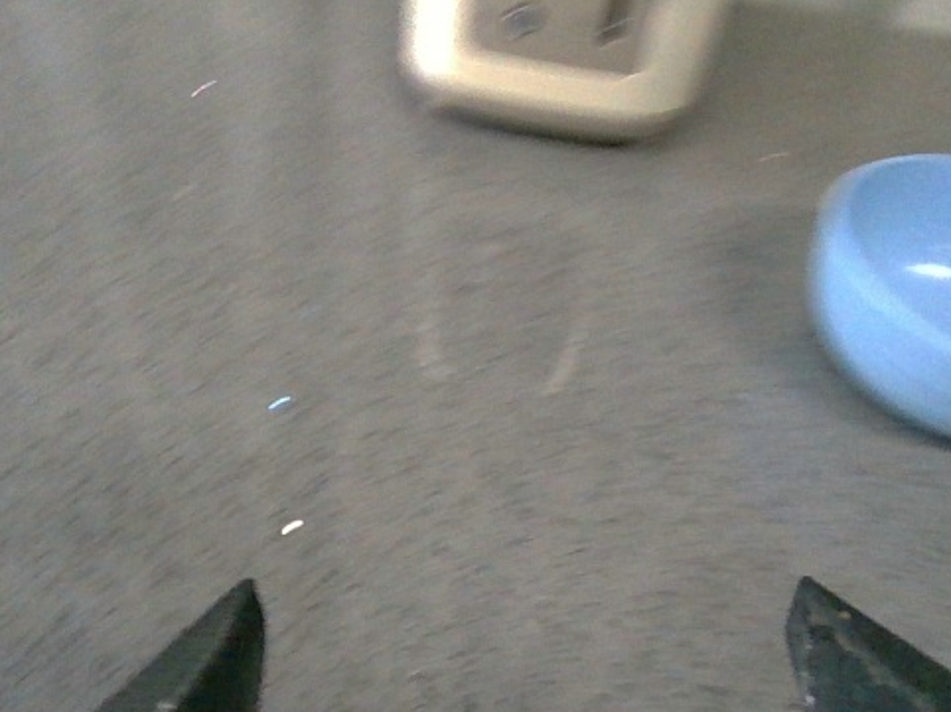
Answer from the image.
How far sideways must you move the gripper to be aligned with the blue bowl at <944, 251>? My estimate is 20.3cm right.
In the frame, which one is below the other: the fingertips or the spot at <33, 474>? In the frame, the fingertips are below the spot at <33, 474>.
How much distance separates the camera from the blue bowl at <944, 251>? 32.8cm.
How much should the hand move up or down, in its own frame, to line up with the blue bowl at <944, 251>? Go 2.5cm down.
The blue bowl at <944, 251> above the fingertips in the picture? Yes.
